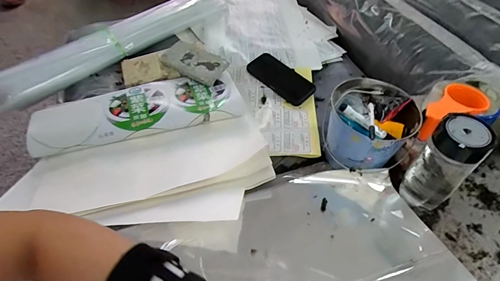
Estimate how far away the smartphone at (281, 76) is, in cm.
75.9
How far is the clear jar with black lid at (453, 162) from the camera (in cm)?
51.8
